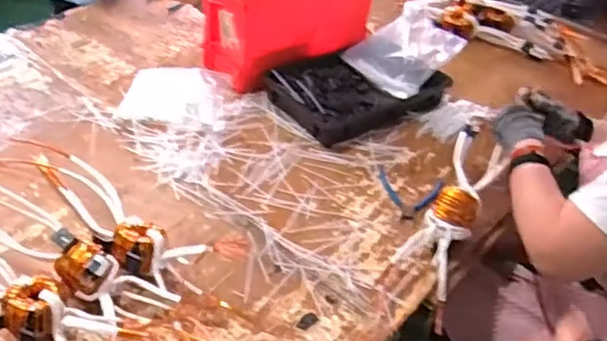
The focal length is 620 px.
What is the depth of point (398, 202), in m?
1.149
